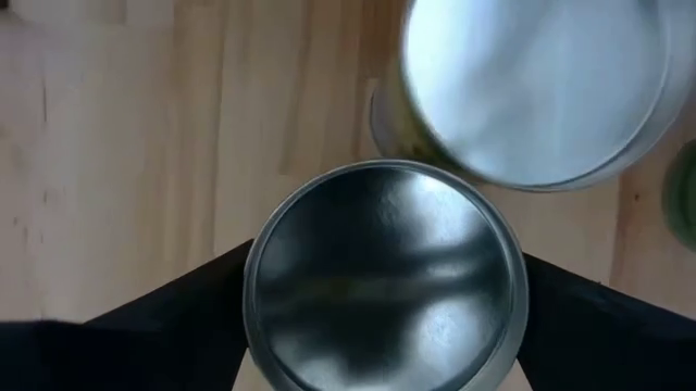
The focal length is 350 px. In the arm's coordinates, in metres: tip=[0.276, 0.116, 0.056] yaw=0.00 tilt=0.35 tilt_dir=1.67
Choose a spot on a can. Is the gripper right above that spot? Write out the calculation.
Can: pixel (387, 276)
Spot straight below the gripper: (382, 260)
Gap right in the picture ≈ 0.000 m
Gap up in the picture ≈ 0.001 m
Picture right, in the arm's axes = (cos(yaw), sin(yaw)) = (cos(0.00), sin(0.00)) = (1.000, 0.000)
Picture up, in the arm's axes = (-sin(yaw), cos(yaw)) = (0.000, 1.000)
Move = gap right × picture right + gap up × picture up = 0.000 × (1.000, 0.000) + 0.001 × (0.000, 1.000) = (0.000, 0.001) m
Goal = tip + move = (0.276, 0.116) + (0.000, 0.001) = (0.276, 0.117) m
Length of the move = √(0.000² + 0.001²) = 0.001 m
Lined up (within 0.02 m)? 0.001 < 0.02, so yes
